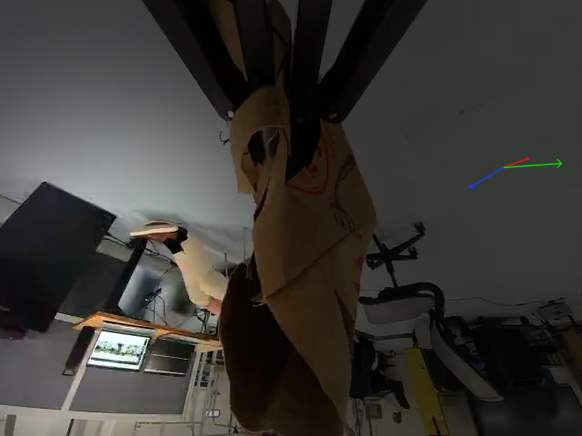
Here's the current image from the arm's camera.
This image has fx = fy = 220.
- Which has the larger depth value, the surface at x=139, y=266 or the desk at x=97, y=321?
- the surface at x=139, y=266
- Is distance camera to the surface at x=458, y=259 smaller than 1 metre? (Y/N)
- N
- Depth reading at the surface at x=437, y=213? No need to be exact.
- 1.6 metres
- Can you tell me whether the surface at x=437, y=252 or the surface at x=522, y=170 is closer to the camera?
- the surface at x=522, y=170
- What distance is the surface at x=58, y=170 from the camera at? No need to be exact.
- 1.3 metres
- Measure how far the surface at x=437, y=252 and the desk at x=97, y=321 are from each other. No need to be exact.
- 2.7 metres
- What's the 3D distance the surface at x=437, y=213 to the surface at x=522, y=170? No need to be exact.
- 0.5 metres
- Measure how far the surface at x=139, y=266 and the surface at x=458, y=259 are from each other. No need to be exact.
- 3.1 metres
